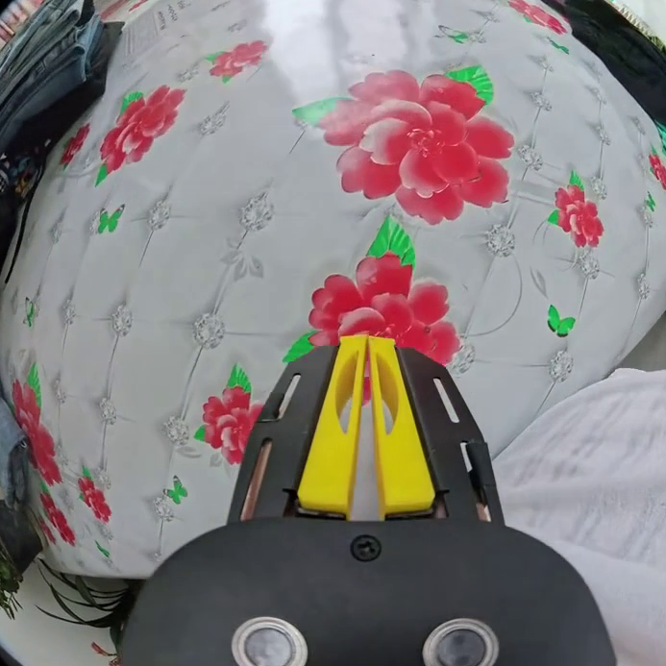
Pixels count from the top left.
How far back from the lens is the spot at (360, 326)?
A) 487 mm B) 129 mm C) 251 mm D) 946 mm
=> C
Does the camera see the spot at (414, 535) from a shorter distance than the spot at (219, 427)?
A) Yes B) No
=> A
camera to the spot at (569, 217) distance pls
A) 221 mm B) 138 mm
=> A
distance from the spot at (525, 446) to the spot at (414, 535)?
A) 359 mm B) 255 mm C) 181 mm
=> B
At what distance from the camera does the spot at (525, 446) appear?
A) 215 mm B) 325 mm
=> A
Compute the depth of the spot at (431, 170) in camera coordinates.
A) 237 mm B) 381 mm
=> A
